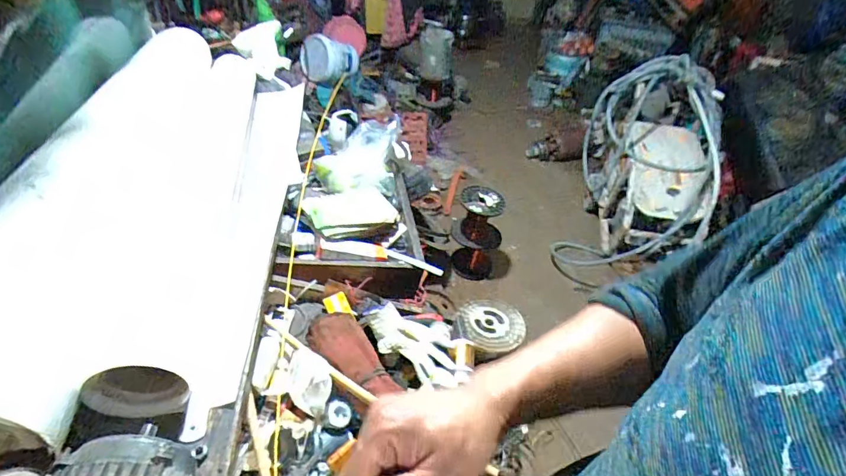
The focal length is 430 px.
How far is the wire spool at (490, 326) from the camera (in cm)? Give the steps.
Edges: (454, 327), (527, 327)
True size ≈ 22.5 cm
Apparent size = 527 - 454 = 73 px
Distance from the camera = focal length × true size / apparent size = 430 × 22.5 / 73 = 132.5 cm
